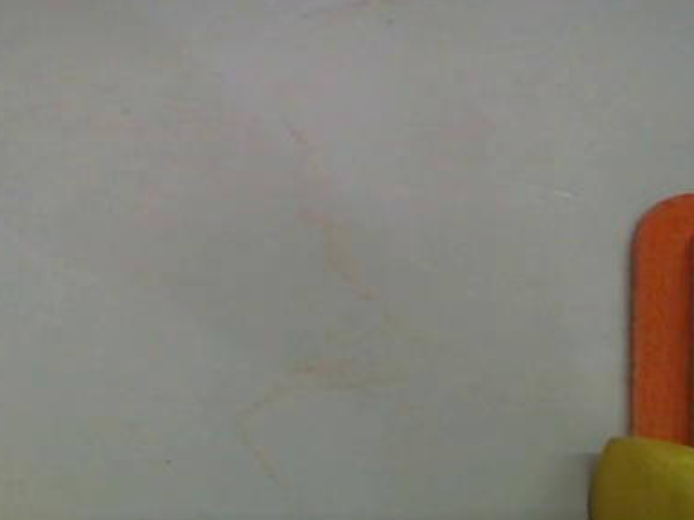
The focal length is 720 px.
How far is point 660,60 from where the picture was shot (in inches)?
4.02

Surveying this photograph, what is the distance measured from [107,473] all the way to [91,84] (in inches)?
2.08

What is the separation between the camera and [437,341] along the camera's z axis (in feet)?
0.323

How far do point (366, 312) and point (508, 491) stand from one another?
0.030 meters

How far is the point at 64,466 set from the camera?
0.306ft

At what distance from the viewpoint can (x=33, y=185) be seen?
3.65 inches

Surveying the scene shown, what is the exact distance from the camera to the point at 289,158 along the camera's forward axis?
96mm

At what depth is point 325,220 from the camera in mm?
97

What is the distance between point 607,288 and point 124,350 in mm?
66

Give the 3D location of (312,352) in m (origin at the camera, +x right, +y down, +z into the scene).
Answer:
(-0.005, 0.012, 0.097)

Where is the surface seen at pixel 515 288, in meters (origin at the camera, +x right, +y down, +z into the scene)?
(0.022, 0.004, 0.100)

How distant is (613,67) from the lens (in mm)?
101

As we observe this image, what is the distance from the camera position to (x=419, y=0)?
0.323 ft

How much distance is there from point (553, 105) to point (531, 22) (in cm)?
1.2

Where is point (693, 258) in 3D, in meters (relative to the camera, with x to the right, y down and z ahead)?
(0.046, 0.000, 0.102)

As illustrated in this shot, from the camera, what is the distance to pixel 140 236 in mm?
94

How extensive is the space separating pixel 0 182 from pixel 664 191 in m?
0.091
